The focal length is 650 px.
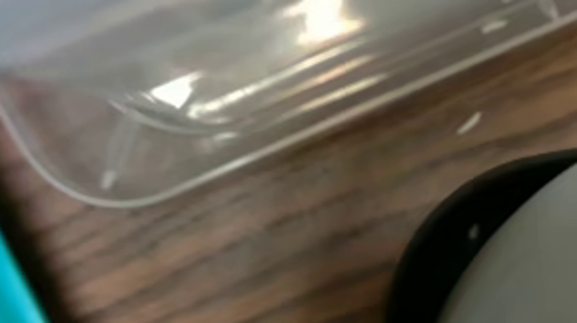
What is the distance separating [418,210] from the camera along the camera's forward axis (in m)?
0.147

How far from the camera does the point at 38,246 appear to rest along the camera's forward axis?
0.155 meters

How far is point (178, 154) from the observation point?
15.2cm

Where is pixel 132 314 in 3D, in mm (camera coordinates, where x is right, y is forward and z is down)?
(-34, 152, 35)

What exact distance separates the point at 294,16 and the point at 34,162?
0.065 meters

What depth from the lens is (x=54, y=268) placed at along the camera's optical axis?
0.155m

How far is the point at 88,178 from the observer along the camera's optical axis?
0.503ft

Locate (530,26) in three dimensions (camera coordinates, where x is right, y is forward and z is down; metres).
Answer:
(0.056, 0.146, -0.031)

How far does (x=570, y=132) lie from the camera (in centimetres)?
14.5

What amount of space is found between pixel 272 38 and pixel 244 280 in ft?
0.178

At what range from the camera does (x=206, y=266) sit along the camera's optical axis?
151 mm

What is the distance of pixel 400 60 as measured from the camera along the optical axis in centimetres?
14.7

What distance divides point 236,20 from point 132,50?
0.024 metres

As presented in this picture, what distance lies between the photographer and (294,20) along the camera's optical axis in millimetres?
145

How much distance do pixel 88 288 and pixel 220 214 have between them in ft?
0.110

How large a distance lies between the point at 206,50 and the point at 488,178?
0.068m

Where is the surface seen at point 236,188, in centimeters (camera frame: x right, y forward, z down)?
(-1.1, 15.2, 0.6)

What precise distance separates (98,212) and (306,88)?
5.4cm
